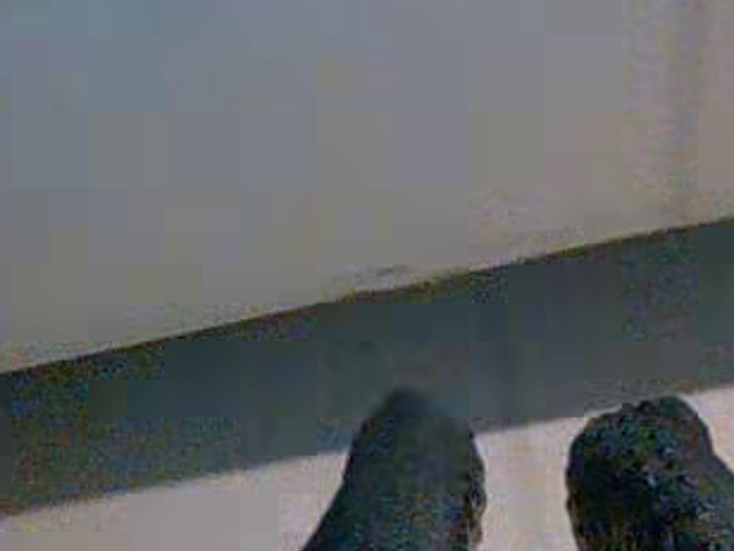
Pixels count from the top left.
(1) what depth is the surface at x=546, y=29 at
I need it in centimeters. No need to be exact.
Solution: about 55 cm
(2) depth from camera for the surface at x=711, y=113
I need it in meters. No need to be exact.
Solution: about 0.63 m
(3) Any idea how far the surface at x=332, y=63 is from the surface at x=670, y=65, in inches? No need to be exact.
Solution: about 8 in
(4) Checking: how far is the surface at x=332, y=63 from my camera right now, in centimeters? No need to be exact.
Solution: about 56 cm
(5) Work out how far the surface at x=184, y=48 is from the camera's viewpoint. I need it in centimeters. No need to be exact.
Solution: about 54 cm
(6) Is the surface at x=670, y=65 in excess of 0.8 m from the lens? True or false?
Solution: false
